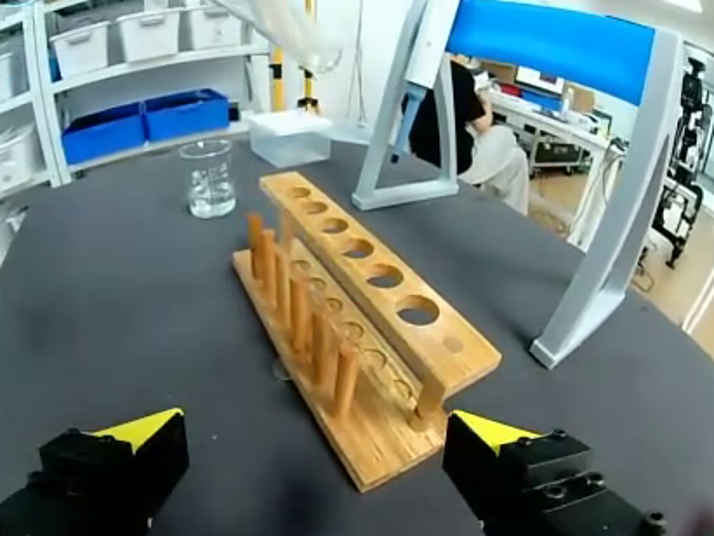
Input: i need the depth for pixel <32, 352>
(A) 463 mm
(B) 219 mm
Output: B
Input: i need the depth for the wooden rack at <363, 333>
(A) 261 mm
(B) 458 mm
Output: A
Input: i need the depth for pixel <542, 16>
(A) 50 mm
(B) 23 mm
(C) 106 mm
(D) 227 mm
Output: D
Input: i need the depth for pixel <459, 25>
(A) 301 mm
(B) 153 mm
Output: A
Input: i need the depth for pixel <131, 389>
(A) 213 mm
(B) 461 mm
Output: A
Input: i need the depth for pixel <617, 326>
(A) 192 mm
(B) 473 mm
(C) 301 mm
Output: C
